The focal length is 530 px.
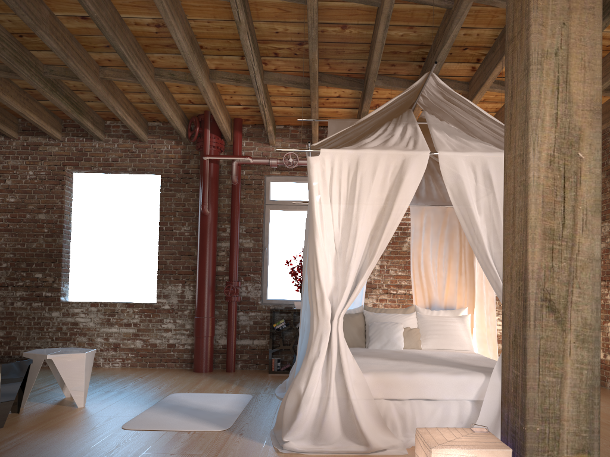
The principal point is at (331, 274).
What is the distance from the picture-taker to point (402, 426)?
374cm

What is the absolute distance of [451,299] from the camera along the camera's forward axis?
5.94 meters

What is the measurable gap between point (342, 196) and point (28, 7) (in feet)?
10.0

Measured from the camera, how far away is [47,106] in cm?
674

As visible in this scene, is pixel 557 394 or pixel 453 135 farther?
pixel 453 135

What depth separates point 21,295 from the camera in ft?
23.3

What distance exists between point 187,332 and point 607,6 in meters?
5.86

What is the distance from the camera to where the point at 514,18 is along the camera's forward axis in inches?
87.4

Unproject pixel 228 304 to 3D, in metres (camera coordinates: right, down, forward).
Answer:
(-1.36, 0.41, 6.94)

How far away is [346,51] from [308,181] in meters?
2.20

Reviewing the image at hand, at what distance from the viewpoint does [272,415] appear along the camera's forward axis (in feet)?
14.9

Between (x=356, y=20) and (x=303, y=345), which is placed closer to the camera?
(x=356, y=20)

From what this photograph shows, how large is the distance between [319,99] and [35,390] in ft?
14.9

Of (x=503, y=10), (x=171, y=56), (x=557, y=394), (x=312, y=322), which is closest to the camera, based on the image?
(x=557, y=394)

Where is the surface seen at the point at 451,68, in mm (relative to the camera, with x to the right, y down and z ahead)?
(1257, -2166, 5542)

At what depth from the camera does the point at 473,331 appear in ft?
19.2

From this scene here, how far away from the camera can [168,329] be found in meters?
7.14

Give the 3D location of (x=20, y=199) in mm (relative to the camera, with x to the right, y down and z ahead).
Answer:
(-4238, -1021, 7161)

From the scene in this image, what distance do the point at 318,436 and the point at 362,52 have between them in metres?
3.73

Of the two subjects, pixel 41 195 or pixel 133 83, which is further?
pixel 41 195

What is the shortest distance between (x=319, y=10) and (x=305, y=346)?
317 centimetres

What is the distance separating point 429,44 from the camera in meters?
5.06

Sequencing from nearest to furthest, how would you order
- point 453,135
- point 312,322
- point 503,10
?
1. point 312,322
2. point 453,135
3. point 503,10
